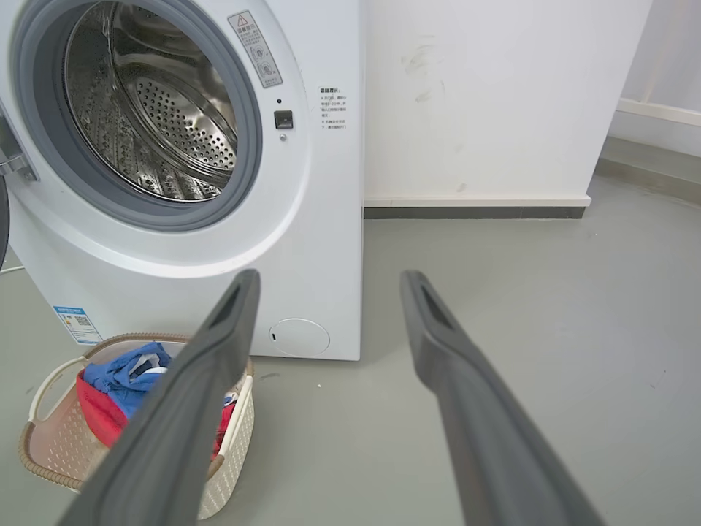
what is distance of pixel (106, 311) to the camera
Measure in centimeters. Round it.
64 cm
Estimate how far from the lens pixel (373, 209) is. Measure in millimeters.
1116 mm
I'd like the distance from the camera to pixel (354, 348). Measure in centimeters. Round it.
67 cm
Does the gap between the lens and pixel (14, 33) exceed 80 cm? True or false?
false
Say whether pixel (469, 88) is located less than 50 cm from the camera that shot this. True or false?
false
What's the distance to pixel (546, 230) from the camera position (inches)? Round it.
43 in
